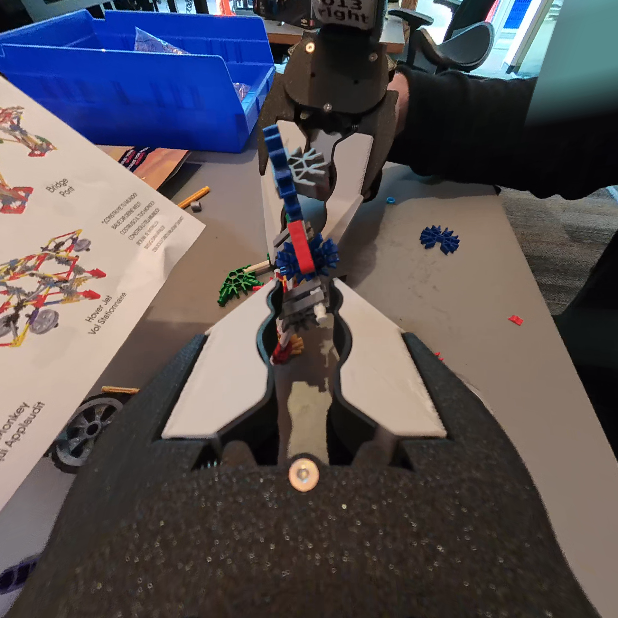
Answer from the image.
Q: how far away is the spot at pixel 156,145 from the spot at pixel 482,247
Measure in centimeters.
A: 43.9 centimeters
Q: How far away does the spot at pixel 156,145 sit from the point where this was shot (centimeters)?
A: 36.6 centimeters
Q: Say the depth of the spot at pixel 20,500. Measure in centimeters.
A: 14.4 centimeters
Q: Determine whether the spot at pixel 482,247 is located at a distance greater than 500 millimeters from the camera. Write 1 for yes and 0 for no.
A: 0
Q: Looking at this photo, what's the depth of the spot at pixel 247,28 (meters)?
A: 0.397 meters
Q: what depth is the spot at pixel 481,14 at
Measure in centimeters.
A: 138.8 centimeters
